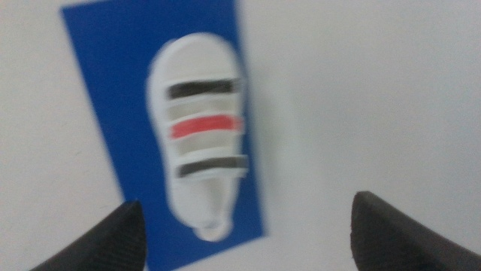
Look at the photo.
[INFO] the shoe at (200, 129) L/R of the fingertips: Left.
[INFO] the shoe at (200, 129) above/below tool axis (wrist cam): Up by 0.5 cm.
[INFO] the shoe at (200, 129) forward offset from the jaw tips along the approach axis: 8.5 cm.
